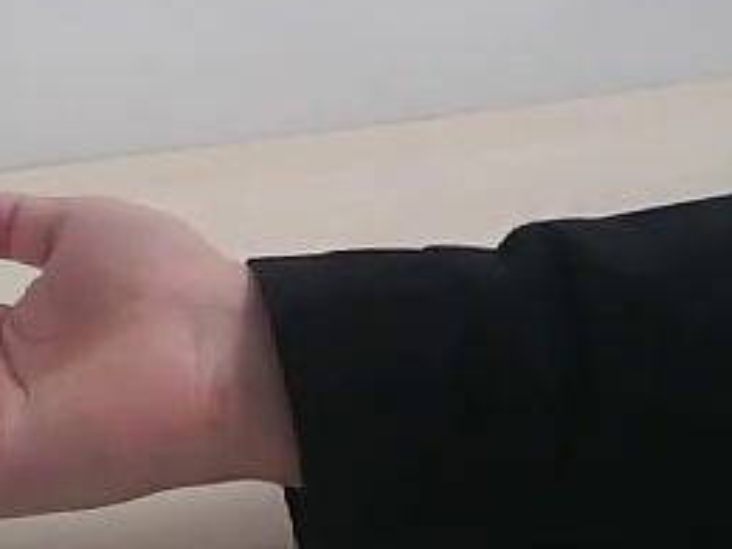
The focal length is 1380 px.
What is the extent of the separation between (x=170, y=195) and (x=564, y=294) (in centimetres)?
33.1

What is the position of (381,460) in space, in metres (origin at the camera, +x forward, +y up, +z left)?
(0.312, -0.041, -0.003)

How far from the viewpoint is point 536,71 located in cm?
69.1

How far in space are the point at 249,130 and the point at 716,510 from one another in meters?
0.396

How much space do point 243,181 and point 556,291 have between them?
1.086 feet

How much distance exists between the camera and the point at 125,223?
0.332 metres

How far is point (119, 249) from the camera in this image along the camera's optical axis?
32.6 cm

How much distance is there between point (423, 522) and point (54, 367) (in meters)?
0.093

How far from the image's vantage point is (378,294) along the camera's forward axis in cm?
32.0

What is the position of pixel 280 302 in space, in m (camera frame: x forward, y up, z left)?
(0.318, -0.006, 0.020)

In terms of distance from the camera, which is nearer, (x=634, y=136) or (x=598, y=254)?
(x=598, y=254)

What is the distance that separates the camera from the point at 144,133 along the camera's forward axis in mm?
654

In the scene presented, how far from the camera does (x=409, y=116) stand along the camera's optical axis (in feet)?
2.243

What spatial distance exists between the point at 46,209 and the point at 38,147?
30.9 cm

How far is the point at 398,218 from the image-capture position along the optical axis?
1.961ft

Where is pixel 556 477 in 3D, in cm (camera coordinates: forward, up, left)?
(31.5, -4.5, -4.2)

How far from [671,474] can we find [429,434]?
0.052 metres

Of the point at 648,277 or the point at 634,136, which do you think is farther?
the point at 634,136

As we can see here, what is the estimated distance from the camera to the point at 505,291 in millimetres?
320

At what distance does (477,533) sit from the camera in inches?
12.76
